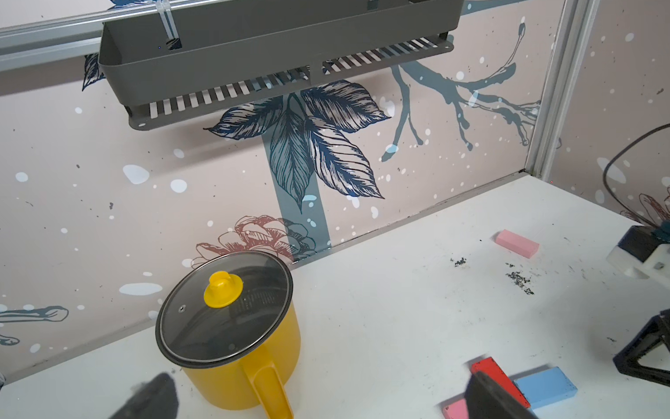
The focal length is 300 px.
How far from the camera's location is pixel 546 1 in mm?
607

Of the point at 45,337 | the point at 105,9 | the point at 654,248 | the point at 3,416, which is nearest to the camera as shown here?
the point at 654,248

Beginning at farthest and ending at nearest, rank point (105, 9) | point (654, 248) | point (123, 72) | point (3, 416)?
point (3, 416) → point (105, 9) → point (654, 248) → point (123, 72)

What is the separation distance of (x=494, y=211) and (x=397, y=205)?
0.20m

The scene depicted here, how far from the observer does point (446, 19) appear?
36.5 cm

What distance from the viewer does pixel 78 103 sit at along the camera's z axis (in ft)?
1.23

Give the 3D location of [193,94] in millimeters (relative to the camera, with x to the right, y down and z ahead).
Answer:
(-154, -116, 316)

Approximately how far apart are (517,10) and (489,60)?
0.09 meters

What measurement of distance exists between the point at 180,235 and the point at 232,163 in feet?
0.50

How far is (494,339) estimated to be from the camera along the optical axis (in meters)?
0.42

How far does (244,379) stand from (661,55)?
802mm

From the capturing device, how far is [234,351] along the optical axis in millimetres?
309

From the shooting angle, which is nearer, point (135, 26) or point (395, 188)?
point (135, 26)

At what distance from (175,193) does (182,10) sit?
0.25m

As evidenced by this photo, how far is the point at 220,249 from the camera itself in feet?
1.80

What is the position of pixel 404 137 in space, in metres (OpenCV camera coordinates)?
(0.140, -0.137, 0.616)

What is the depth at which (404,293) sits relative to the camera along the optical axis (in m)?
0.50

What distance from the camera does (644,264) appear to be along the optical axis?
314 millimetres

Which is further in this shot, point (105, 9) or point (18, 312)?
point (18, 312)

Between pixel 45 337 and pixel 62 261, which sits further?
pixel 45 337

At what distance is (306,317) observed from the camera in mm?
484

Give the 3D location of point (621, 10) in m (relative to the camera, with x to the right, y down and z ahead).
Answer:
(0.512, -0.333, 0.569)

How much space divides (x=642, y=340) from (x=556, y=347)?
0.10m
